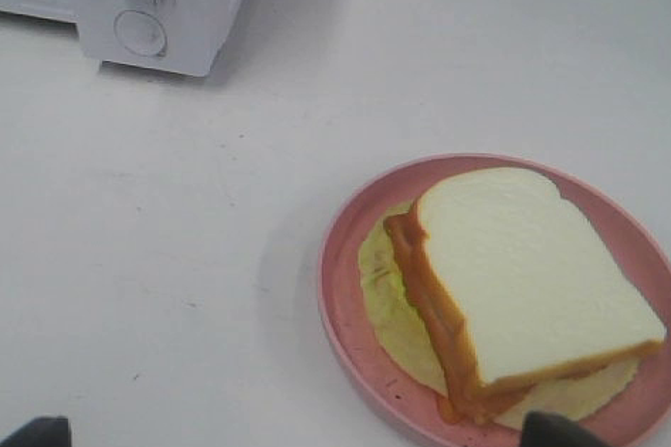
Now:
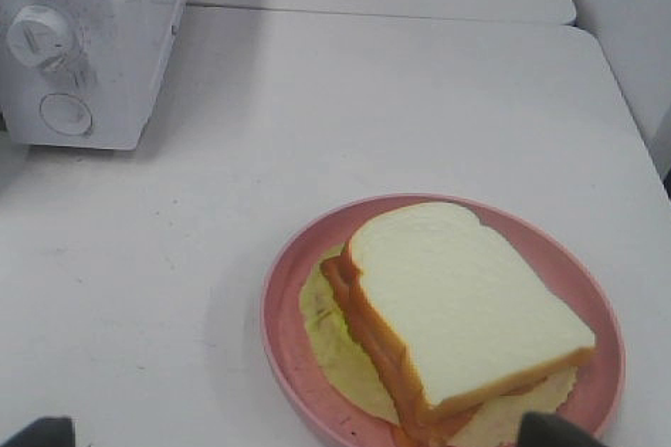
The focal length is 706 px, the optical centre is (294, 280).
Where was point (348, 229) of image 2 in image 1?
[418, 186]
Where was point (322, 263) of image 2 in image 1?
[387, 219]
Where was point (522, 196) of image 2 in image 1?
[606, 168]
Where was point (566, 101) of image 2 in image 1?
[669, 67]
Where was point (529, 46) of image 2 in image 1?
[637, 1]
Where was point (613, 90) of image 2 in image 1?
out of view
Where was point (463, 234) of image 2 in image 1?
[539, 206]
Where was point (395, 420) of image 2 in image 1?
[442, 391]
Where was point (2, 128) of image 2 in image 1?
[74, 39]
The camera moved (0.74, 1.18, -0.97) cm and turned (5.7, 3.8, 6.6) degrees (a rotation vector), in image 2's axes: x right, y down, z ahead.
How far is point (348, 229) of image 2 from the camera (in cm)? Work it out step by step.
Match in image 1: (418, 186)
Lens distortion: small
Without the rotation = (418, 186) rotated by (-5.7, -3.8, -6.6) degrees = (362, 246)
Disparity in y = 246 - 229 = 17 px
Pixels from centre = 246 - 280 = -34 px
Depth = (focal length * move down - pixels from centre * move ahead) / disparity = (706 * 1.18 - (-34) * (-0.97)) / 17 = (833.08 - 32.98) / 17 = 800.1 / 17 = 47.1 cm
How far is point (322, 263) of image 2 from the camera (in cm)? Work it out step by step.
Match in image 1: (387, 219)
Lens distortion: small
Without the rotation = (387, 219) rotated by (-5.7, -3.8, -6.6) degrees = (336, 282)
Disparity in y = 282 - 263 = 19 px
Pixels from centre = 282 - 280 = 2 px
Depth = (focal length * move down - pixels from centre * move ahead) / disparity = (706 * 1.18 - 2 * (-0.97)) / 19 = (833.08 - (-1.94)) / 19 = 835.02 / 19 = 43.9 cm
